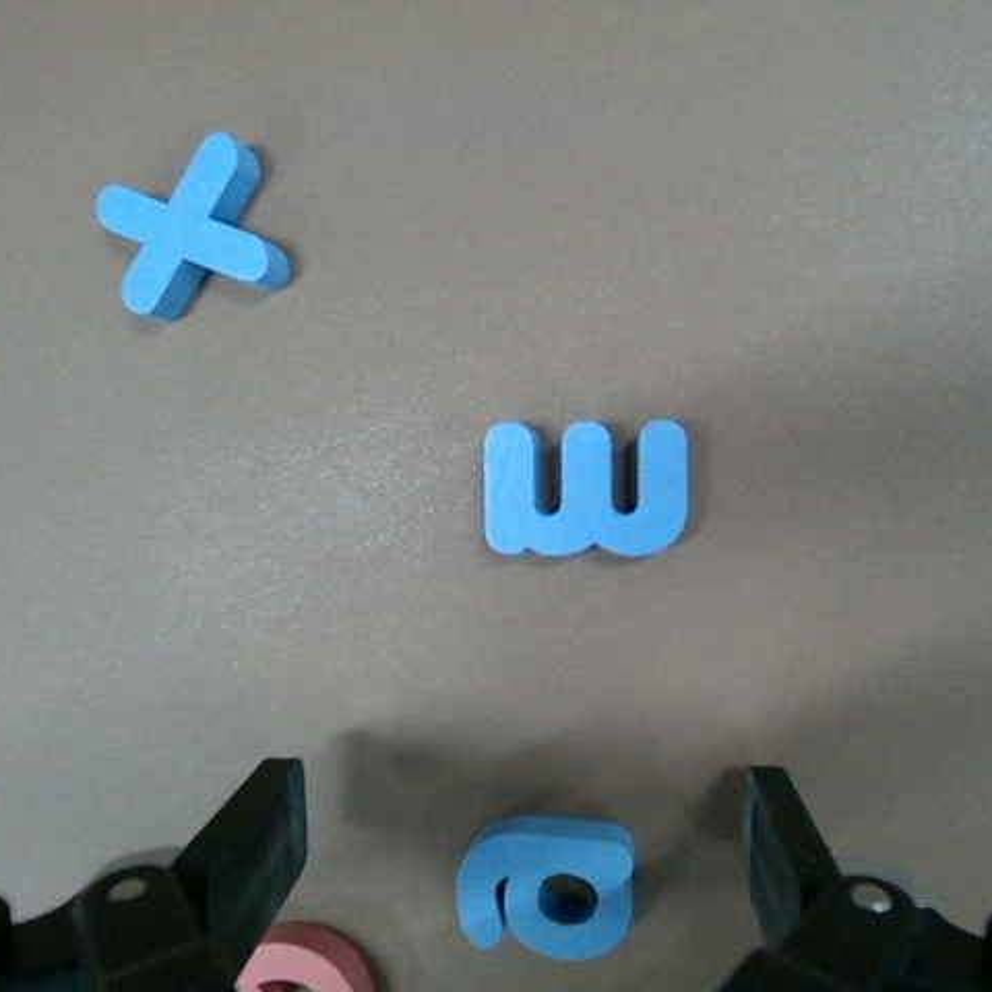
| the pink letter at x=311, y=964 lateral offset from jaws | 1.6 in left |
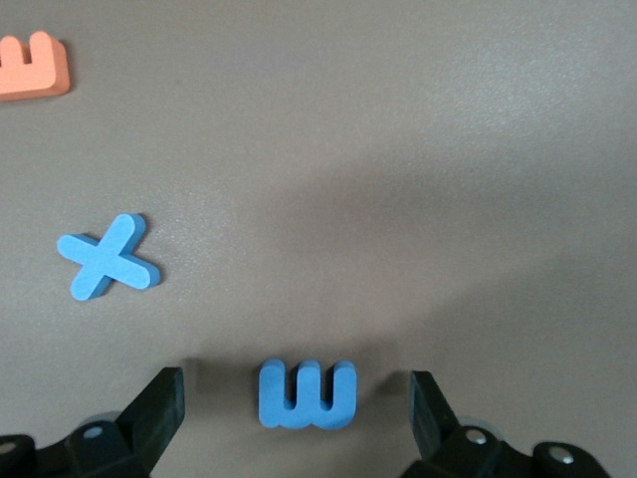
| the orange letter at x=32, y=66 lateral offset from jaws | 3.7 in left |
